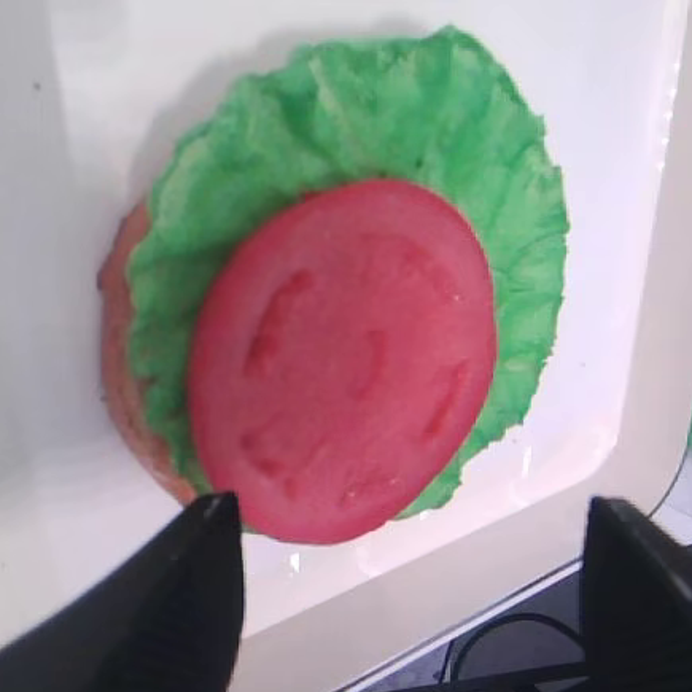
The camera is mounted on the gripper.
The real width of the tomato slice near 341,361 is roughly 7.8 cm.
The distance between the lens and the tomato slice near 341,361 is 16.5 cm.
